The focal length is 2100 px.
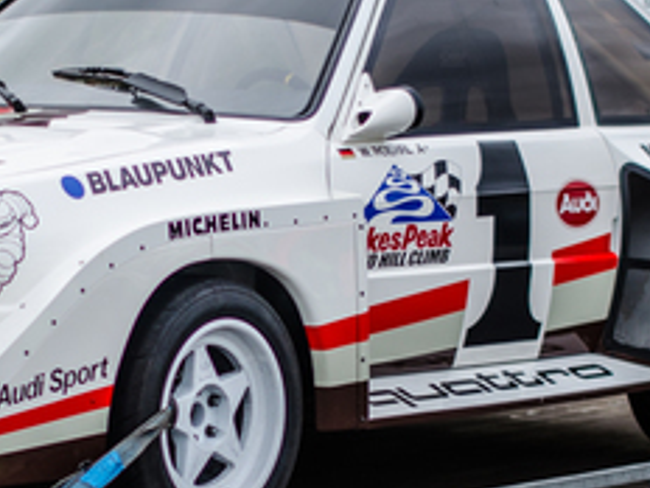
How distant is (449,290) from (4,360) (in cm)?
171

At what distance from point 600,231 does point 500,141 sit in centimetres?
53

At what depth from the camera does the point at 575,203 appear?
6.56 m

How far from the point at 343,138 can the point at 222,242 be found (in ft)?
2.12

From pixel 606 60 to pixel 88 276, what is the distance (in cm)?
253

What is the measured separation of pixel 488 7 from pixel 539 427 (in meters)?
1.88

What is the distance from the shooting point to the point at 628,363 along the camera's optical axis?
22.2ft

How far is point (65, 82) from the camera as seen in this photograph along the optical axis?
624 cm

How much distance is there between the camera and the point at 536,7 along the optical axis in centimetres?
679

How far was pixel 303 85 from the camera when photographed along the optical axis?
6.01 m

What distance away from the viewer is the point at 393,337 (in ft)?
19.6

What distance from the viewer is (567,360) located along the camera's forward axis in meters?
6.56

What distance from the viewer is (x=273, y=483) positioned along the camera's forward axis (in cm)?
554

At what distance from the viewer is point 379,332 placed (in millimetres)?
5911

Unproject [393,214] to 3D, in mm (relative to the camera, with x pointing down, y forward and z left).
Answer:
(-83, 5948, -193)

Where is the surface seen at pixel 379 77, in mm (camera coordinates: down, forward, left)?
(-487, 6160, -159)

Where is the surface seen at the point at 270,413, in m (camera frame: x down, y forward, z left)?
(0.45, 5.56, 0.14)
